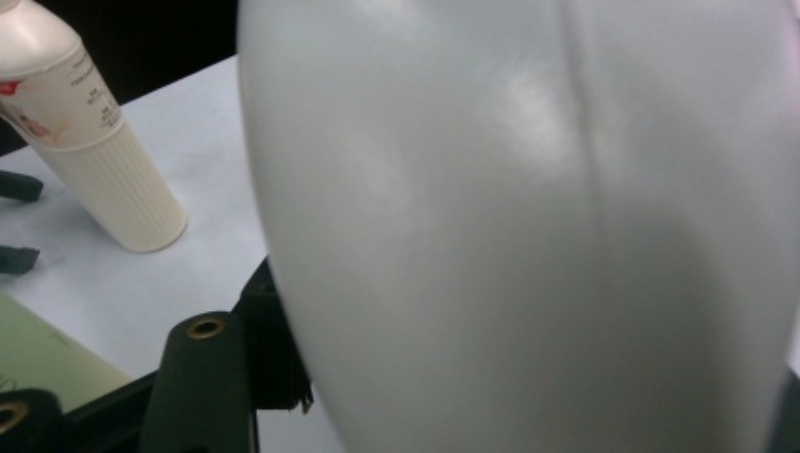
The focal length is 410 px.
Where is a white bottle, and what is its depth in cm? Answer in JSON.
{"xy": [59, 108], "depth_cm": 24.0}
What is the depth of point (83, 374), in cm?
18.2
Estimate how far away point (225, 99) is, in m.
0.482
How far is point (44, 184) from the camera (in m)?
0.380
